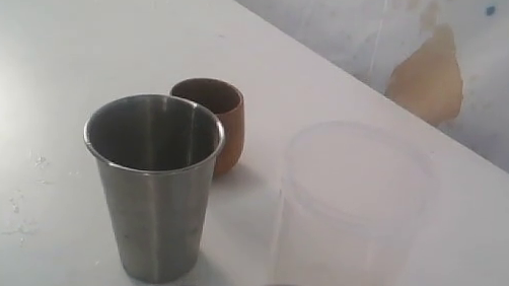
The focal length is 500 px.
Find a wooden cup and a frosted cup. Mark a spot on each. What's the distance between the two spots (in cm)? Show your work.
Wooden cup: at (222, 97), depth ~ 45.7 cm
Frosted cup: at (357, 189), depth ~ 46.7 cm
Gap in the image plane ~ 15.0 cm
Depth gap = 46.7 - 45.7 = 1.0 cm
Total distance = sqrt(gap in the image plane**2 + depth gap**2) = sqrt(15.0**2 + 1.0**2) = 15.0 cm
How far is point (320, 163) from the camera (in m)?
0.49
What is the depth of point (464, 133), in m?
0.62
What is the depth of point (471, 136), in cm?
61.7
